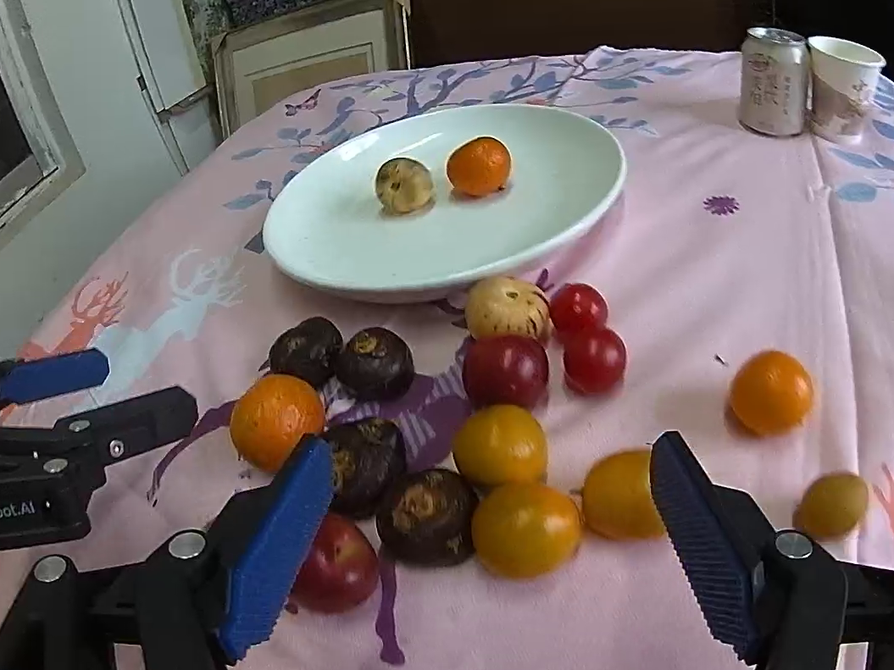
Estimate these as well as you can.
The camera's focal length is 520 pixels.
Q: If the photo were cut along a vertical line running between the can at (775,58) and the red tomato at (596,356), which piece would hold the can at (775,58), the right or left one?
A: right
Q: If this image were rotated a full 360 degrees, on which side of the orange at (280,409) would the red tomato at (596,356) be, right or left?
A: right
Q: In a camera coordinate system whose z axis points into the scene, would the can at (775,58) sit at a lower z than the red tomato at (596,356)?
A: no
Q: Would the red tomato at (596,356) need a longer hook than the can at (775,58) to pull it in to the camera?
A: no
